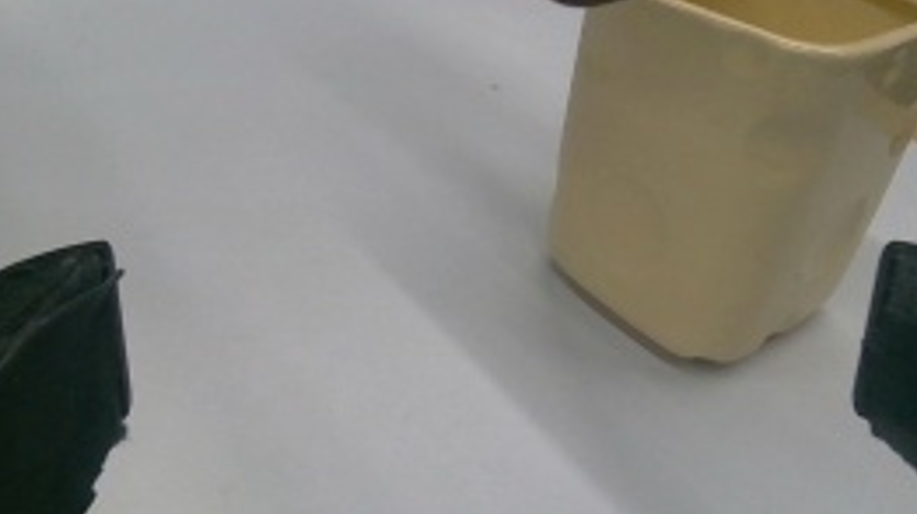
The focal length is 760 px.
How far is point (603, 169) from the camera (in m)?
0.23
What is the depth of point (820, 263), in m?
0.23
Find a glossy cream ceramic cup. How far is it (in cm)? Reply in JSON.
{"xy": [757, 71], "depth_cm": 18.1}
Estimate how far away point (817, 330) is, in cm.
25.8
